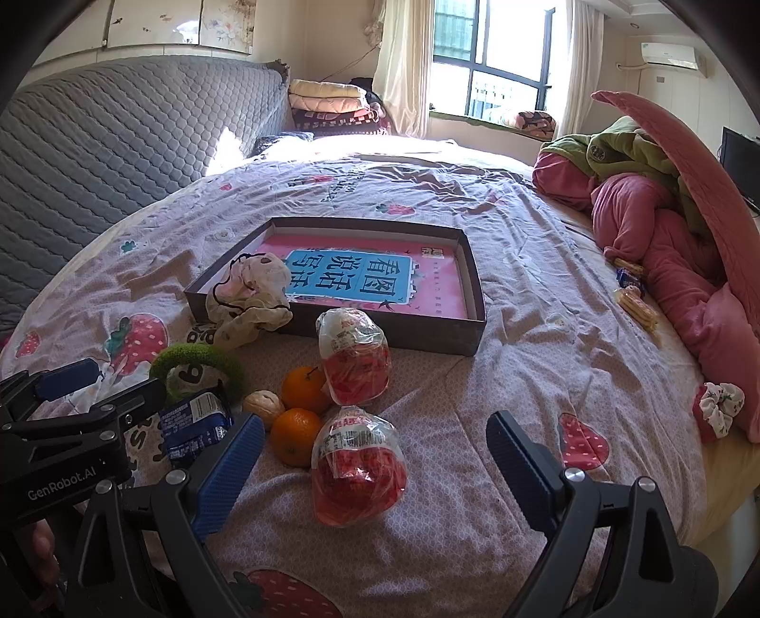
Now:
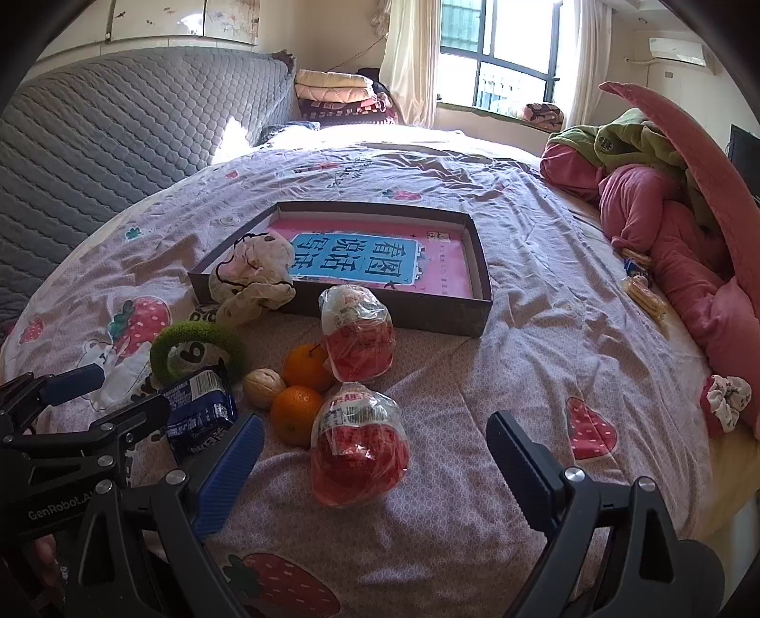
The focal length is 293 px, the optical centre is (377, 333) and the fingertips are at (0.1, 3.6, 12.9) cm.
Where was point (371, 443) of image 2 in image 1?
[371, 466]
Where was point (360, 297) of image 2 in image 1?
[357, 321]
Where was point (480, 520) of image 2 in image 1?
[476, 535]
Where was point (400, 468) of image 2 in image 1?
[398, 489]
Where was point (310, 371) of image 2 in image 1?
[309, 394]
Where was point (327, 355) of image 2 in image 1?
[325, 379]
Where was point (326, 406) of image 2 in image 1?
[325, 430]
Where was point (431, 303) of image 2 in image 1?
[426, 323]
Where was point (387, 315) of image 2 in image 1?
[383, 339]
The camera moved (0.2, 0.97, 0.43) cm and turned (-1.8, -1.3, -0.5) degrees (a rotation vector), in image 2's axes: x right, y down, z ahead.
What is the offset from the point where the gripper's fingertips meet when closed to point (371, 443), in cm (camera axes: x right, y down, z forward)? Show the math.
In image 1: (371, 466)
Lens distortion: too large to triangulate
Estimated depth: about 13.7 cm
Right of the camera: about -0.3 cm
Down from the camera: about 5.4 cm
From the fingertips = (right, down, depth) - fingertips = (-0.3, 5.4, 13.7) - (0.1, 3.6, 12.9) = (-0.4, 1.8, 0.8) cm
If I closed now, would that point be between the fingertips? no
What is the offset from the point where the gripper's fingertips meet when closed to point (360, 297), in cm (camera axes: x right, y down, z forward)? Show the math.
In image 1: (357, 321)
Lens distortion: small
With the camera's turn undone = (357, 321) rotated by (1.8, 1.3, 0.5) degrees = (364, 312)
Shift in y = 312 - 297 = 15 px
Pixels from centre = 312 - 333 = -21 px
Depth = (focal length * move down - pixels from centre * move ahead) / shift = (293 * 0.97 - (-21) * 0.43) / 15 = (284.21 - (-9.03)) / 15 = 293.24 / 15 = 19.5 cm
Right of the camera = (x - centre x) * depth / focal length = (360 - 377) * 19.5 / 293 = -1.1 cm
Down from the camera = (y - centre y) * depth / focal length = (297 - 333) * 19.5 / 293 = -2.4 cm
From the fingertips = (right, down, depth) - fingertips = (-1.1, -2.4, 19.5) - (0.1, 3.6, 12.9) = (-1.2, -6.0, 6.6) cm
If I closed now, would that point be between the fingertips? no
